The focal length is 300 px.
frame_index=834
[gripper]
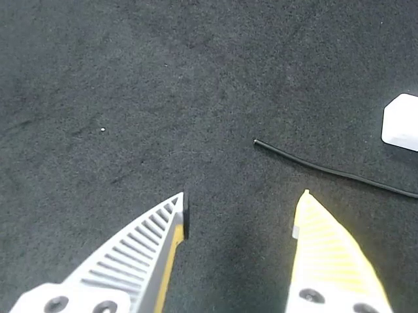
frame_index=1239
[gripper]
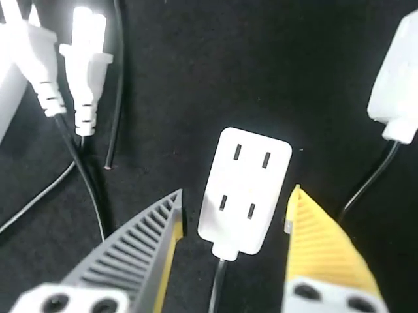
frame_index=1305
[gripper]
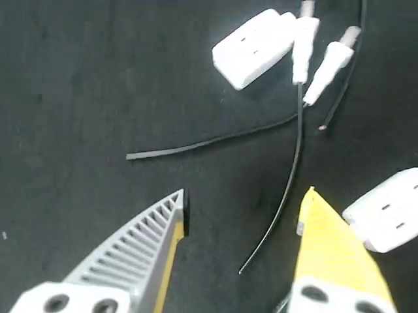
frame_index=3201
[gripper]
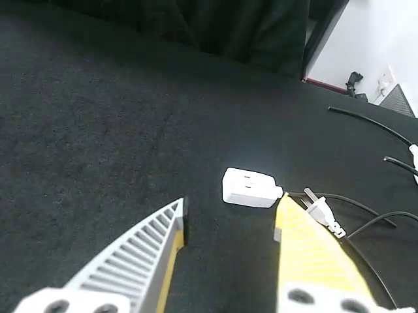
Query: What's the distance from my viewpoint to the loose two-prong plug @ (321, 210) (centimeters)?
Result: Around 27.6 centimetres
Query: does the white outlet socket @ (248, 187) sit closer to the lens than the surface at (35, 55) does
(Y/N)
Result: Y
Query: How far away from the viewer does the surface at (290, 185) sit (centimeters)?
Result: Around 30.8 centimetres
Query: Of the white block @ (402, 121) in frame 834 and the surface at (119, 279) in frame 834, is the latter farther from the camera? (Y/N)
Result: N
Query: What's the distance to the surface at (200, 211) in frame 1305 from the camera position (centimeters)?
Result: Around 19.0 centimetres
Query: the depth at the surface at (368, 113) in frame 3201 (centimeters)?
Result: Around 42.7 centimetres
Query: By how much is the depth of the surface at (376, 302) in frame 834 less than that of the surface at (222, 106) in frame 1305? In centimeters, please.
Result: 13.2 centimetres
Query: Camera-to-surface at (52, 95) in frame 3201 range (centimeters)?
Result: Around 31.9 centimetres
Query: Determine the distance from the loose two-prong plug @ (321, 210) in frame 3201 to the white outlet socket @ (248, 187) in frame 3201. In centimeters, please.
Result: Around 7.2 centimetres
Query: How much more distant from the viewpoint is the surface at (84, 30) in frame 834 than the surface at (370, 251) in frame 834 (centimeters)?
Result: Around 3.5 centimetres
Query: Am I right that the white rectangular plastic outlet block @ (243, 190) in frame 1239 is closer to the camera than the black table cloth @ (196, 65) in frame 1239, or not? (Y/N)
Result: Y
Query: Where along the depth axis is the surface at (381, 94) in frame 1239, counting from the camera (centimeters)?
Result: Around 12.8 centimetres
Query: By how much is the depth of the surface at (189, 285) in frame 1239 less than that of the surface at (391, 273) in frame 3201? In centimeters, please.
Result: 12.4 centimetres
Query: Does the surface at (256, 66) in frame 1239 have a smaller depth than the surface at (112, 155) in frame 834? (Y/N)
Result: Y
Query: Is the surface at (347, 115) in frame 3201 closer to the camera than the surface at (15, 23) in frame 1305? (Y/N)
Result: N
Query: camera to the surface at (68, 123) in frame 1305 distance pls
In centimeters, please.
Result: Around 20.8 centimetres
